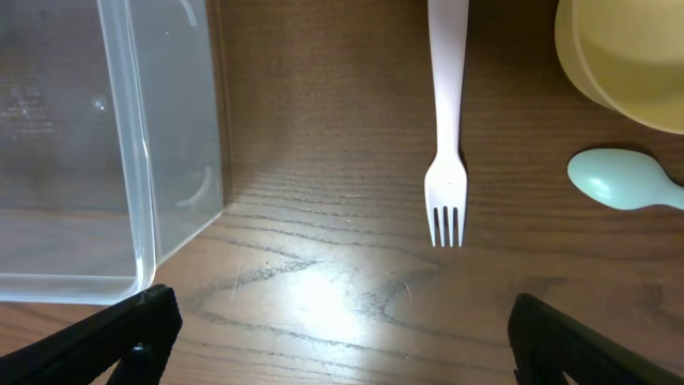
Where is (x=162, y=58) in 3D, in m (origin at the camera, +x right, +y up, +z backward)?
(-0.115, 0.087, -0.226)

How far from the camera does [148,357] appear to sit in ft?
0.275

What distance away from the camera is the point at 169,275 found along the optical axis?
0.862 ft

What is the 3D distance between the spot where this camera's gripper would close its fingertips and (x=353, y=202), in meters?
0.138

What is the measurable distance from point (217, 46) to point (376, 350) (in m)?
0.235

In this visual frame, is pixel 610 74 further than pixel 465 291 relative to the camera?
No

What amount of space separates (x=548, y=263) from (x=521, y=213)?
39mm

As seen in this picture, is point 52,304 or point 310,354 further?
point 52,304

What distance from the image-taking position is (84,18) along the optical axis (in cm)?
22.7

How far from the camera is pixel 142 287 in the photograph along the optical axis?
0.860 feet

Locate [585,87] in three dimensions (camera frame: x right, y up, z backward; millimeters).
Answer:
(126, 53, -176)

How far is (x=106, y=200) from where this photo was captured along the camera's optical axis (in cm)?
25.5

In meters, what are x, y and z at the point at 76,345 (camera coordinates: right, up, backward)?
(-0.047, -0.028, -0.062)

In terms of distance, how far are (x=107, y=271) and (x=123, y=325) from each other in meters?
0.240

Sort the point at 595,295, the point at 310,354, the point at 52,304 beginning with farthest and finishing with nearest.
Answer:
the point at 52,304 → the point at 310,354 → the point at 595,295

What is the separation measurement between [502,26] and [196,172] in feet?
0.700

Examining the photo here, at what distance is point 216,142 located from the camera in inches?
9.21

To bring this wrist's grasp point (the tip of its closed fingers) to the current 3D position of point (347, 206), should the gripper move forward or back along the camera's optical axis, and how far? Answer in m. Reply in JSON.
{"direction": "forward", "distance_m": 0.136}

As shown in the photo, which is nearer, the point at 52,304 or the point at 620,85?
the point at 620,85

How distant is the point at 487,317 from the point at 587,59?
0.552ft

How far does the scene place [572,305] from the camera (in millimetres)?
224

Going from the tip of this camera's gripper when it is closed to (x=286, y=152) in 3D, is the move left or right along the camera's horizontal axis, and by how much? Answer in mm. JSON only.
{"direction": "left", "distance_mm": 34}

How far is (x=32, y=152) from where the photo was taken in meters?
0.255

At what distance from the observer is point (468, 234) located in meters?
0.224

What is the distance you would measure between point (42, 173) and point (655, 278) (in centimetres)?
42.7

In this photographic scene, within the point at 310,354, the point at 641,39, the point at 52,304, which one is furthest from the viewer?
the point at 52,304

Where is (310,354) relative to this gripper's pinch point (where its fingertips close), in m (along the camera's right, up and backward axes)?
(-0.021, -0.088, -0.166)
